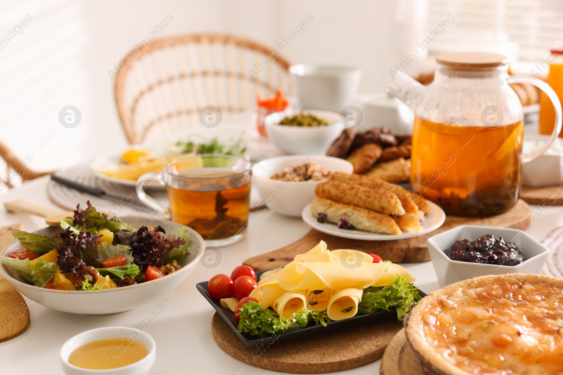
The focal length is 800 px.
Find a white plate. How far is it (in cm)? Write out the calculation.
Position in the image: (334, 228)
Endpoints: (308, 224), (443, 223)
Apparent size = sqrt((443 - 308)^2 + (224 - 223)^2) = 135 px
True size: about 16.7 cm
Distance from the camera = focal length * true size / apparent size = 800 * 16.7 / 135 = 99.0 cm
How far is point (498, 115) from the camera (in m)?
1.02
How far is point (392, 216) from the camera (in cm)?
97.8
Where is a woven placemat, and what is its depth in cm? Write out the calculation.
Position in the image: (112, 189)
Endpoints: (46, 188), (259, 206)
Apparent size = sqrt((259 - 46)^2 + (206 - 188)^2) = 214 px
True size: about 31.2 cm
Distance from the camera = focal length * true size / apparent size = 800 * 31.2 / 214 = 116.6 cm
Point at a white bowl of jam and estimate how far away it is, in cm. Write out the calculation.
Position in the image: (486, 256)
Endpoints: (430, 254), (548, 251)
Apparent size = sqrt((548 - 430)^2 + (254 - 251)^2) = 118 px
True size: about 12.9 cm
Distance from the camera = focal length * true size / apparent size = 800 * 12.9 / 118 = 87.5 cm
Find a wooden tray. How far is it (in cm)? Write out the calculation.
Position in the image: (389, 246)
Endpoints: (242, 262), (529, 219)
Apparent size = sqrt((529 - 242)^2 + (262 - 219)^2) = 290 px
True size: about 35.2 cm
Distance from the camera = focal length * true size / apparent size = 800 * 35.2 / 290 = 97.1 cm
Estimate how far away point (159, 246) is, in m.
0.88
